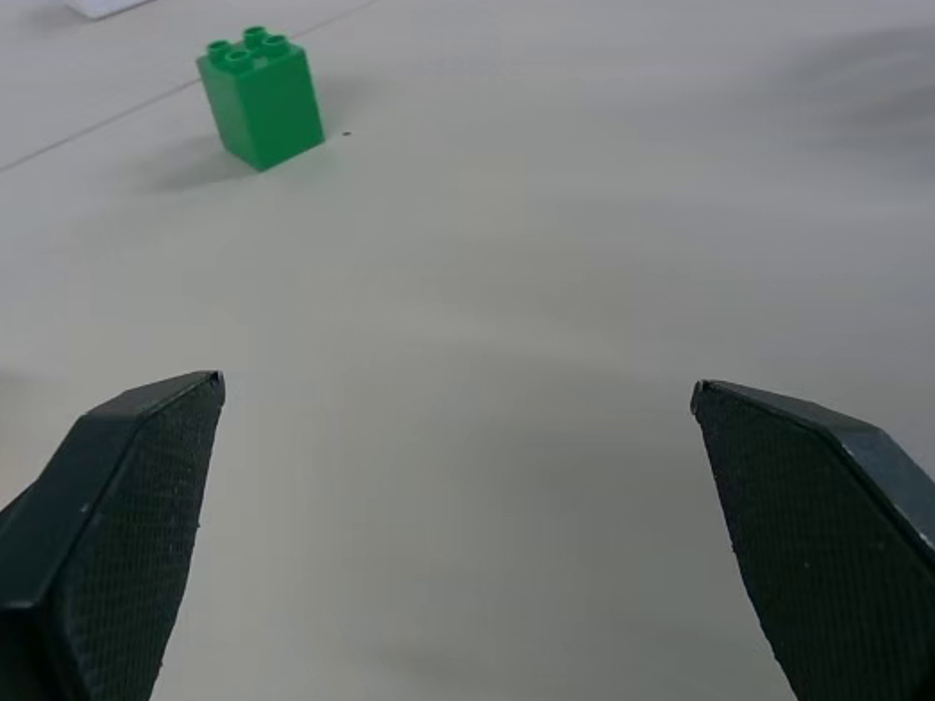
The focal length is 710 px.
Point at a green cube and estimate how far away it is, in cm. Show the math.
Position in the image: (258, 77)
Edges: (243, 36), (284, 159)
Size in pixels = sqrt((284 - 243)^2 + (159 - 36)^2) = 130 px
Physical size: about 5.1 cm
Distance = focal length * physical size / size in pixels = 710 * 5.1 / 130 = 27.9 cm
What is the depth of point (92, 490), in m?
0.07
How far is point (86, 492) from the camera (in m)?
0.07
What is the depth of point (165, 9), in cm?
46.7
